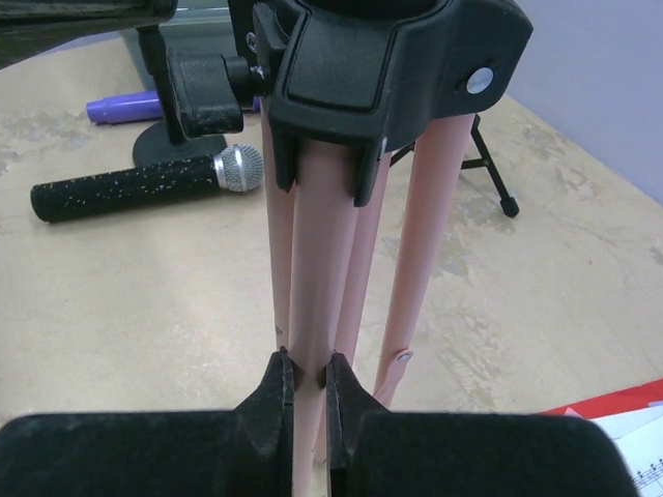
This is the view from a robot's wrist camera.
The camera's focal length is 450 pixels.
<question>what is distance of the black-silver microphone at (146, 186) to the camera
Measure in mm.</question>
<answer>Roughly 457 mm.</answer>
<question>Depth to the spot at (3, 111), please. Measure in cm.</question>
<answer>Roughly 57.3 cm.</answer>
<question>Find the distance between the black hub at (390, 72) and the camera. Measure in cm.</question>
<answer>Roughly 8.3 cm.</answer>
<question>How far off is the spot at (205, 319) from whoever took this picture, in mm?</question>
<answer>Roughly 401 mm.</answer>
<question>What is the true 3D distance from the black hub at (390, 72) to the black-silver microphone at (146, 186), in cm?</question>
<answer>Roughly 42.6 cm.</answer>
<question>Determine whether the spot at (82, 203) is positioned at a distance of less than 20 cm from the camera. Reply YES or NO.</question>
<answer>NO.</answer>
